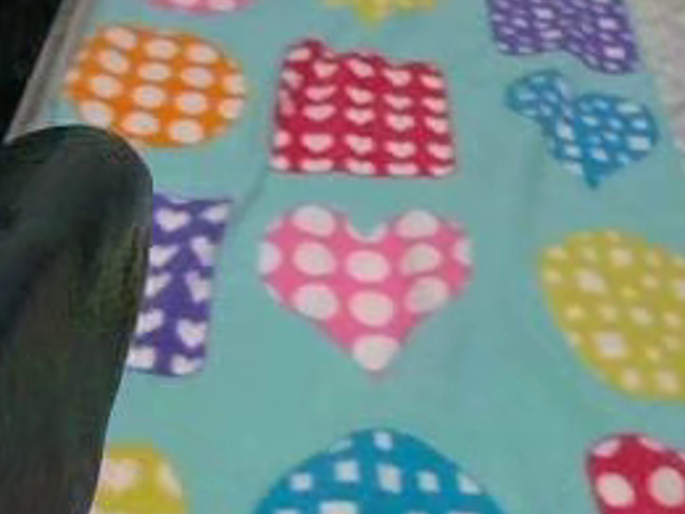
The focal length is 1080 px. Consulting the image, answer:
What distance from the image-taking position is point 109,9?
30.27 inches

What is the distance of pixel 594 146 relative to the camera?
29.93 inches

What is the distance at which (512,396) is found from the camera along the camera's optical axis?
1.890ft

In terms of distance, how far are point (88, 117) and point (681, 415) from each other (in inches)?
15.54

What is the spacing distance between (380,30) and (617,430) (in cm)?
38.2

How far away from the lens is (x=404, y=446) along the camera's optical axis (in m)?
0.541

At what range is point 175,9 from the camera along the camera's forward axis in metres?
0.787

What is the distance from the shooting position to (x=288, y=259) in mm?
623

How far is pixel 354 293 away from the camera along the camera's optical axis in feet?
2.009

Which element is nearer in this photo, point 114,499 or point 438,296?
point 114,499

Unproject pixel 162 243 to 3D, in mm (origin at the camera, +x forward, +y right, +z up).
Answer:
(613, -100, 9)

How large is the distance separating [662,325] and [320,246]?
209mm

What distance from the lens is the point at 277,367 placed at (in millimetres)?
566

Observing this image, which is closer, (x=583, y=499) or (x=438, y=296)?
(x=583, y=499)

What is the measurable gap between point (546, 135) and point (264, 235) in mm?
240

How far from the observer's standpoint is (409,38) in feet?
2.695

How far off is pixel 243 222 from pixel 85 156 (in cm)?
54.6

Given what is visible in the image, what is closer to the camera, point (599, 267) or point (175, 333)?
point (175, 333)

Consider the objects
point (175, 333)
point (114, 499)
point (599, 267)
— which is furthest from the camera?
point (599, 267)

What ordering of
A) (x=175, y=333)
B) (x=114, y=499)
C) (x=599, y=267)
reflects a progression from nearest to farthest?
(x=114, y=499) → (x=175, y=333) → (x=599, y=267)

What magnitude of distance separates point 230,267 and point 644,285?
0.254 metres

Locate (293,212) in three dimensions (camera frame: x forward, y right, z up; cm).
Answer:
(65.4, -2.9, 2.8)

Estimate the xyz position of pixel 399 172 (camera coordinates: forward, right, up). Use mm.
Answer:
(698, 38, 56)
